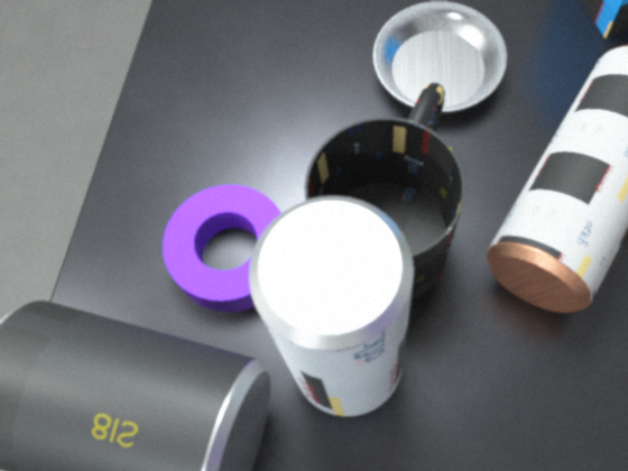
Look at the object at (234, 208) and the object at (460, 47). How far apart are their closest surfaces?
9.1 cm

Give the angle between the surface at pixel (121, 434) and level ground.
15°

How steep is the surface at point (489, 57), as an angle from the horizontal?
38°

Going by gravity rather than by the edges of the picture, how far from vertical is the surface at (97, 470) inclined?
47°

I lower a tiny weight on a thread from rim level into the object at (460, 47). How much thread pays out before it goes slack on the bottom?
1.2 cm

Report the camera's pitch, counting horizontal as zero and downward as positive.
66°

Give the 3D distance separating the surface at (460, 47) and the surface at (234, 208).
16.5 cm

